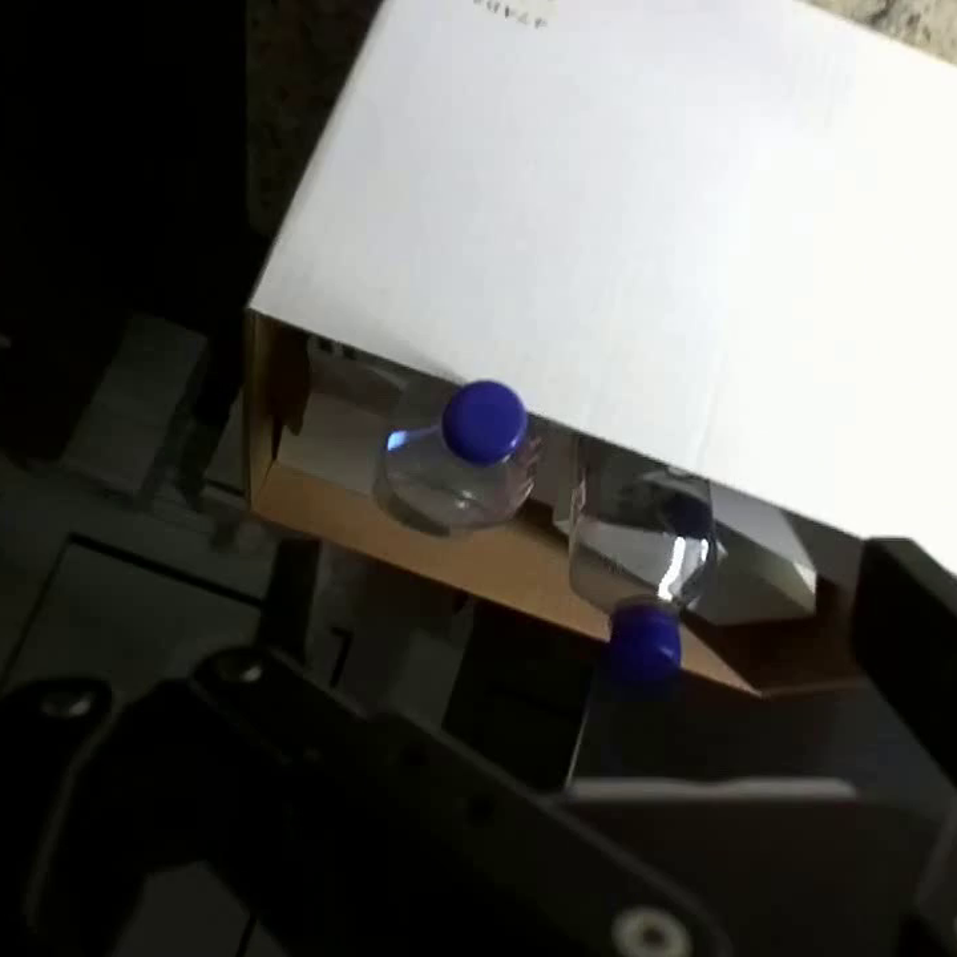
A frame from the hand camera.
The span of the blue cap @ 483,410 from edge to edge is 30 millimetres.
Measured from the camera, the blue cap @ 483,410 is 344 millimetres away.
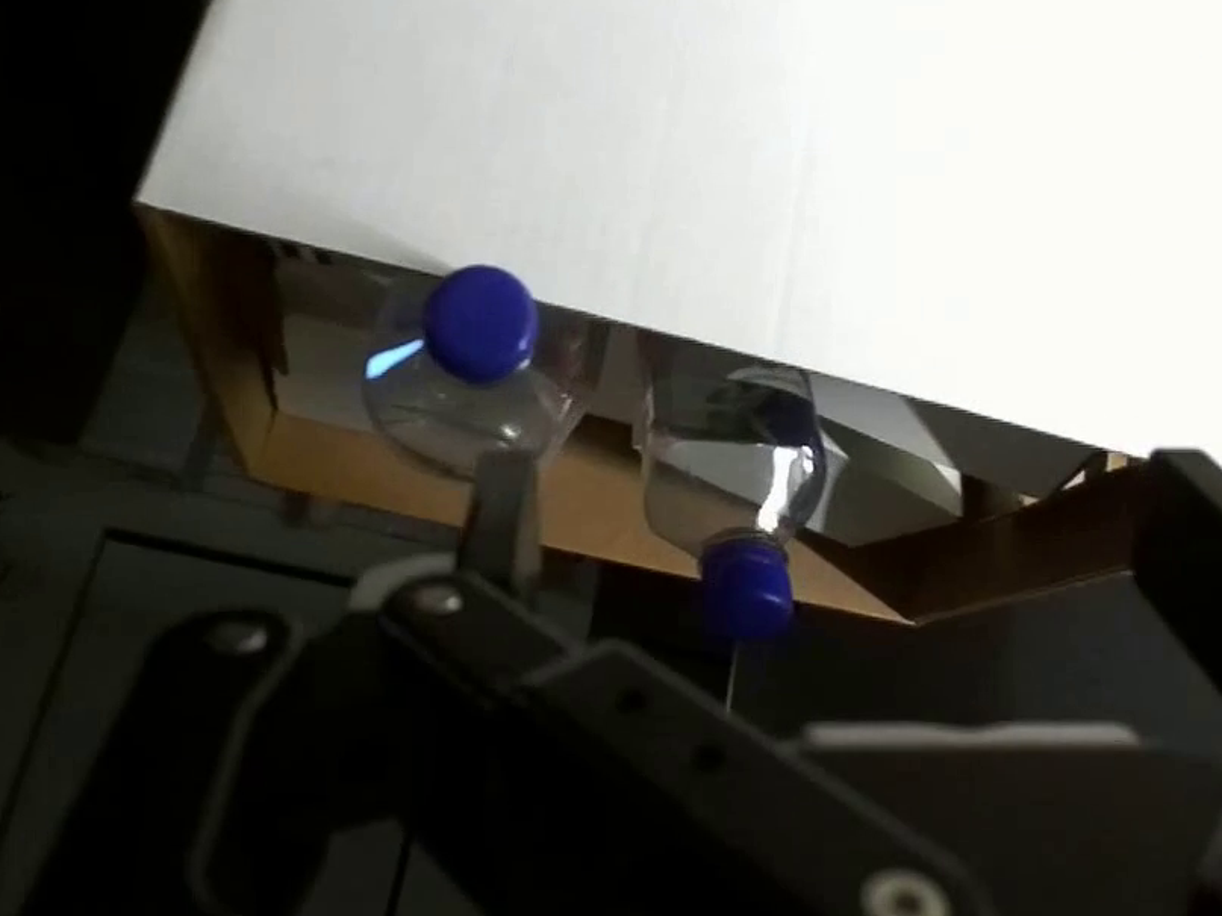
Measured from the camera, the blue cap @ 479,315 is 285 millimetres away.
